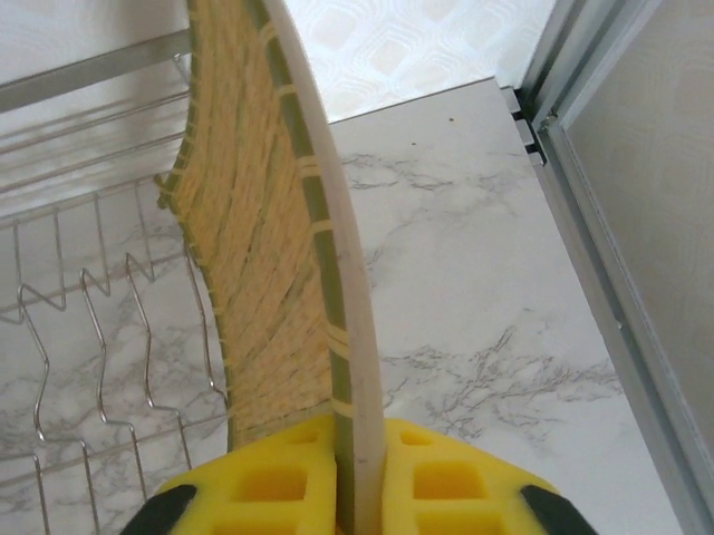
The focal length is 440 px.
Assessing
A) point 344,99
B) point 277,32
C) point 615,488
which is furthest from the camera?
point 344,99

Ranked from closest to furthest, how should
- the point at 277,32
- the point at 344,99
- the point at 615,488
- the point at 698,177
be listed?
the point at 277,32, the point at 698,177, the point at 615,488, the point at 344,99

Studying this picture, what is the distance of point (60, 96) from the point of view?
0.790ft

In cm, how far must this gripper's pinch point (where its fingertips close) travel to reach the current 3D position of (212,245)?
17.8

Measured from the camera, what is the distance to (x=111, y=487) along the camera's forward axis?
11.19 inches

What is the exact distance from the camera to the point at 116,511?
0.922 ft

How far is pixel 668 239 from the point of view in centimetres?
27.9

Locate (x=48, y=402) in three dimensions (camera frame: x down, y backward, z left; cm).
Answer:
(9.1, -30.0, 21.3)

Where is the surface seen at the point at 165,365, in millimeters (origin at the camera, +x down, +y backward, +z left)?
(65, -301, 131)

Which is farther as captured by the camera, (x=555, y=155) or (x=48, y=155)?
(x=555, y=155)

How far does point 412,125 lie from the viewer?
329 millimetres

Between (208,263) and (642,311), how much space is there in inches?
12.16

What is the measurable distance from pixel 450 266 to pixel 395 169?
0.08 metres

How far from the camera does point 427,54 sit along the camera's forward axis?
29.4 cm

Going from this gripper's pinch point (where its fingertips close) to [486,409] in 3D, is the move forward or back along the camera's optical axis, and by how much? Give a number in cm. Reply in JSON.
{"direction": "forward", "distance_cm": 18.8}

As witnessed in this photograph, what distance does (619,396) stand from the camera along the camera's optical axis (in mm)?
278

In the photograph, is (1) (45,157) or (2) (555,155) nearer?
(1) (45,157)

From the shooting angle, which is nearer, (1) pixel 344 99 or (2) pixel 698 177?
(2) pixel 698 177

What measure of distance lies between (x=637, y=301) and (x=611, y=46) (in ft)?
0.58

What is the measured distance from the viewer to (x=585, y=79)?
1.001 ft

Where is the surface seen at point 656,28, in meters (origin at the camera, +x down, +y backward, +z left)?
(-0.138, -0.246, -0.170)

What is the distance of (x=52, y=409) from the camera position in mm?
299

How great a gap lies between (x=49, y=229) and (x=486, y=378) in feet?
1.10

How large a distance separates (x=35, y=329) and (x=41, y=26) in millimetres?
209

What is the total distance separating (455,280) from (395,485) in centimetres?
24.7

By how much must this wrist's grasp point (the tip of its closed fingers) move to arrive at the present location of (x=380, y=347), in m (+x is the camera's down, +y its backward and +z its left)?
(0.015, -0.201, -0.016)

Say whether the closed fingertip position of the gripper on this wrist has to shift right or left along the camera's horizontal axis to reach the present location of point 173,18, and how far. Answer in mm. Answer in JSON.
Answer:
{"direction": "left", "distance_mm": 92}
